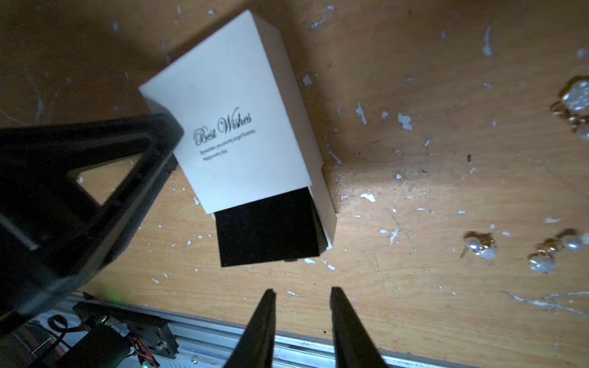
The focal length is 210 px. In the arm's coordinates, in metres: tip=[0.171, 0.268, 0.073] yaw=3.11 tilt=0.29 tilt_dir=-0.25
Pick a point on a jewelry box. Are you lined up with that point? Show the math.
Jewelry box: pixel (235, 111)
Where the gripper would land: (328, 219)
Gap right in the image ≈ -0.045 m
Gap up in the image ≈ 0.075 m
Image right, in the arm's axes = (cos(yaw), sin(yaw)) = (cos(3.11), sin(3.11)) = (-1.000, 0.032)
Image up, in the arm's axes = (-sin(yaw), cos(yaw)) = (-0.032, -1.000)
Move = gap right · image right + gap up · image up = -0.045 · (-1.000, 0.032) + 0.075 · (-0.032, -1.000) = (0.043, -0.076) m
Target = tip + move = (0.171, 0.268) + (0.043, -0.076) = (0.214, 0.192) m
Length of the move = √(0.043² + (-0.076)²) = 0.087 m
Lined up (within 0.02 m)? 0.087 ≥ 0.02, so no
